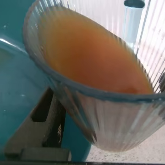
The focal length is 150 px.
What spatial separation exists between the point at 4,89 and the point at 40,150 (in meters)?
0.18

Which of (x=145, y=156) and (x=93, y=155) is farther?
(x=145, y=156)

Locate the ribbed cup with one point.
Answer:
[141, 91]

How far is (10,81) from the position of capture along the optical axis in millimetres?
232

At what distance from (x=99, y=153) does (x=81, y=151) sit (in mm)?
123

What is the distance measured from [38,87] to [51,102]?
16.6 centimetres

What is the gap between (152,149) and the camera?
0.37 meters

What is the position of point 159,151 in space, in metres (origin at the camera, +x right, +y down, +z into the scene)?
(0.214, 0.192, 0.387)

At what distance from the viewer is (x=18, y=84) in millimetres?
237

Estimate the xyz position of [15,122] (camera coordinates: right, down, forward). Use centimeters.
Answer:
(-9.1, 5.5, 21.9)

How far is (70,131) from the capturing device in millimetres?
204

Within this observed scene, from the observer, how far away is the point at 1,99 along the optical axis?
0.721ft

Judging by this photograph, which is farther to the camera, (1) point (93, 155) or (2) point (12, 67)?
(1) point (93, 155)

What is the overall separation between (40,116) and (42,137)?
0.01 meters

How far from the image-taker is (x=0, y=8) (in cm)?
20.9

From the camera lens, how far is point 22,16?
0.720ft

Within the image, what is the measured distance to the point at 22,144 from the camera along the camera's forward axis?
0.07m

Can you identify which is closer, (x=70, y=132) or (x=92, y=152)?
(x=70, y=132)
